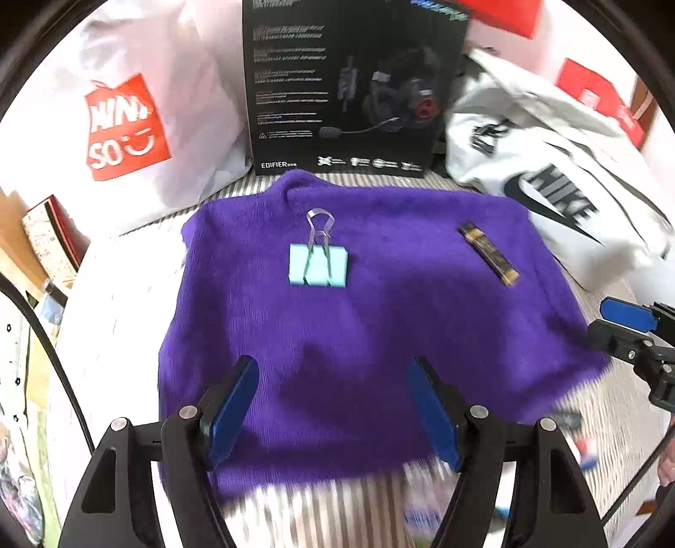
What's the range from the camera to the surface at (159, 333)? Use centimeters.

Roughly 17.2 centimeters from the viewpoint.

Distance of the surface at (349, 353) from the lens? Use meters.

0.171 meters from the camera.

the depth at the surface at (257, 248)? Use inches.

Roughly 8.1 inches.

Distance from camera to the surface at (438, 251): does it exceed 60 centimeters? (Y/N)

N

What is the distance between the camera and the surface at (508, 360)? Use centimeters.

The camera is 17.2 centimeters from the surface at (508, 360).

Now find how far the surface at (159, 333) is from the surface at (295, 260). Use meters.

Somewhere around 0.126 meters.

